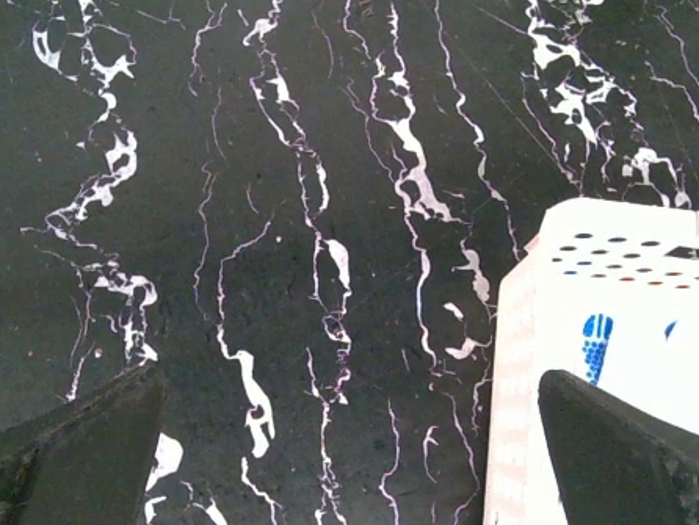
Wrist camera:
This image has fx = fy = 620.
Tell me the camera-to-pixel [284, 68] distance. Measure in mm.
345 mm

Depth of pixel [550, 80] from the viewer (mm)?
356 mm

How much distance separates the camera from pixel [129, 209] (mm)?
318 mm

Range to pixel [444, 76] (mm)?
352 mm

